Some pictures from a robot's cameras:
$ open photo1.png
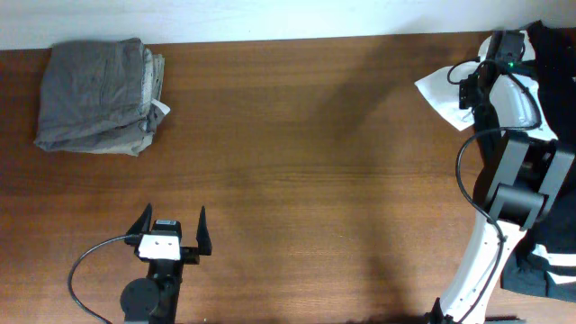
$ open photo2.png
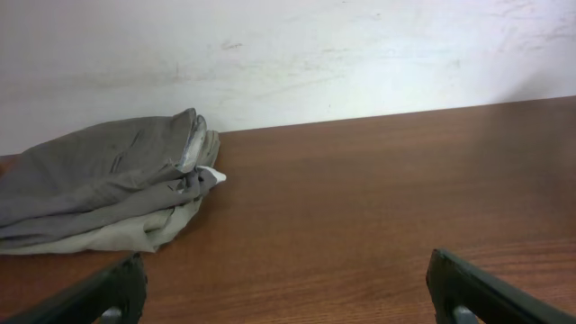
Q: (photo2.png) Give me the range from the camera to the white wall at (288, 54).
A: It's roughly 56.0 cm from the lens.
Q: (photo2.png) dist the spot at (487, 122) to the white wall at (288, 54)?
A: approx 41.2 cm
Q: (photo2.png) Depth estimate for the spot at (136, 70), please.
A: Roughly 54.9 cm.
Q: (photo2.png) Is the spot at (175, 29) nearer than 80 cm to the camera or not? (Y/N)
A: Y
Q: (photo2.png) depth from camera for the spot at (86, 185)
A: Close to 34.6 cm.
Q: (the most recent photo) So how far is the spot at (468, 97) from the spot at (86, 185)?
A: Close to 72.1 cm.
